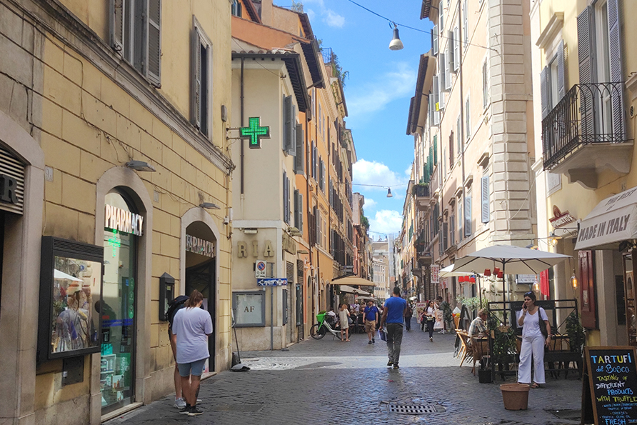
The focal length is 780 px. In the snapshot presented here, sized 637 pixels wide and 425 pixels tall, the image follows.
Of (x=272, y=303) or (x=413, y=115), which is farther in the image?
(x=413, y=115)

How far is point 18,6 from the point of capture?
285 inches

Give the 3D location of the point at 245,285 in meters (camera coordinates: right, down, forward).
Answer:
(-2.25, 2.24, 24.12)

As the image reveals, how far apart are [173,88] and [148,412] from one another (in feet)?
17.1

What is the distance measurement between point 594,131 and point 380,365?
784 cm

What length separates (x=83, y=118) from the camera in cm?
879

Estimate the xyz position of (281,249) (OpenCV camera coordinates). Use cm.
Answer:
(-115, 117, 2455)

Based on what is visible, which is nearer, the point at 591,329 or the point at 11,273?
the point at 11,273

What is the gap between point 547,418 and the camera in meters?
9.20

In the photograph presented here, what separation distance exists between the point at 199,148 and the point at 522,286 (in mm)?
11036

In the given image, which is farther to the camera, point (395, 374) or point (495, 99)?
point (495, 99)

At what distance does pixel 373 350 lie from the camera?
23.7 metres

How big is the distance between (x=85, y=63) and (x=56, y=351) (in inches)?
126

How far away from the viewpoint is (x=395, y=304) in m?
16.3

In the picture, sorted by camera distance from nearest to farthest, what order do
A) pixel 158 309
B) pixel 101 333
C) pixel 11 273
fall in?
pixel 11 273, pixel 101 333, pixel 158 309

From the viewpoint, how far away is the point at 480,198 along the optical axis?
24.4 m

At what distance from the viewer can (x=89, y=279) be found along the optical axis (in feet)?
29.1

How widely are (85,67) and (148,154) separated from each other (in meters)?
2.52

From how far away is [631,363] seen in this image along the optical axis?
7.49 m

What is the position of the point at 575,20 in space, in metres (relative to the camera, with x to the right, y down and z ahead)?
(4.60, -3.43, 13.70)

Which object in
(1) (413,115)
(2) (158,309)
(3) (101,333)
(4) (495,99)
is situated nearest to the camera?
(3) (101,333)

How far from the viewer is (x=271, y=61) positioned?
24.7 metres

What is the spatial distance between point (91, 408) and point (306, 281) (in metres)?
24.1
